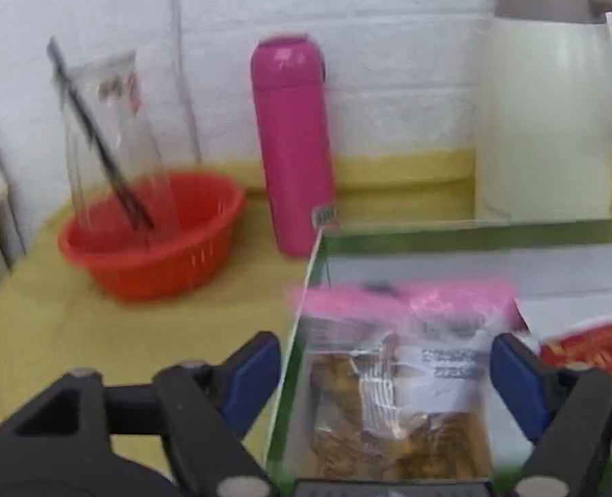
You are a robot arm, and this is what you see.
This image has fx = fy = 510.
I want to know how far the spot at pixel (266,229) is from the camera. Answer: 531 mm
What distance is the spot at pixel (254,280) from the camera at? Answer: 455 mm
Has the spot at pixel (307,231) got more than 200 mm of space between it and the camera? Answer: Yep
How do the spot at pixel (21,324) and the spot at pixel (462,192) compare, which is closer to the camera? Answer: The spot at pixel (21,324)
